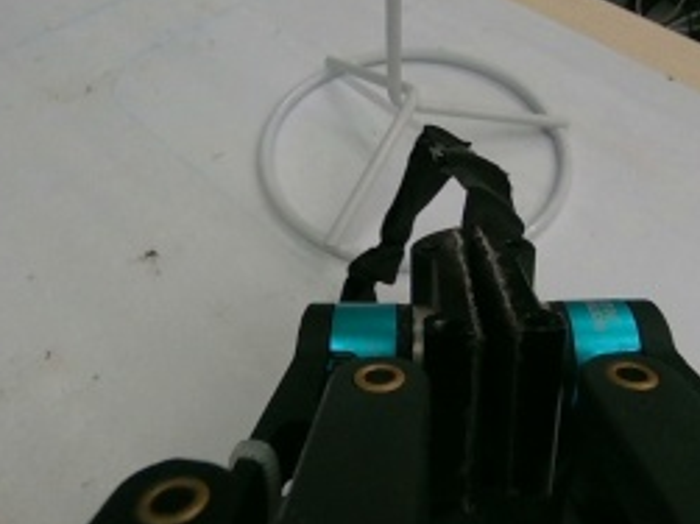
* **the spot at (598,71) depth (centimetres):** 30.0
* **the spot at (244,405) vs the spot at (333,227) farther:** spot at (333,227)
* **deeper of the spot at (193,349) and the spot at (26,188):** spot at (26,188)
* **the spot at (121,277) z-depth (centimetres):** 23.9
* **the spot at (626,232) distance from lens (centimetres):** 23.8
